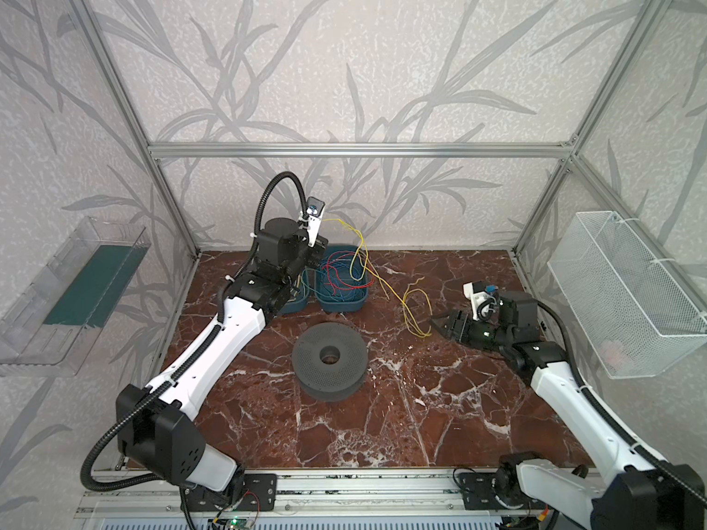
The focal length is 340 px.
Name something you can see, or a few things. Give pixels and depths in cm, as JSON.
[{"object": "white wire mesh basket", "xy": [645, 324], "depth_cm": 62.1}, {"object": "grey perforated cable spool", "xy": [330, 359], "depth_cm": 95.9}, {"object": "pink object in basket", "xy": [618, 359], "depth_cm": 73.1}, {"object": "aluminium frame crossbar", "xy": [159, 150], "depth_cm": 95.3}]
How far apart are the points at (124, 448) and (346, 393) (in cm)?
54.8
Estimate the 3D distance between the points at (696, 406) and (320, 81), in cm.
106.2
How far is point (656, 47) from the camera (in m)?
0.741
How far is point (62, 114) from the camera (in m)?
0.700
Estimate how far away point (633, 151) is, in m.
0.805
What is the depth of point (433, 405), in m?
0.881
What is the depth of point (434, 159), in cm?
102.4
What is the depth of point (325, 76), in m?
0.839
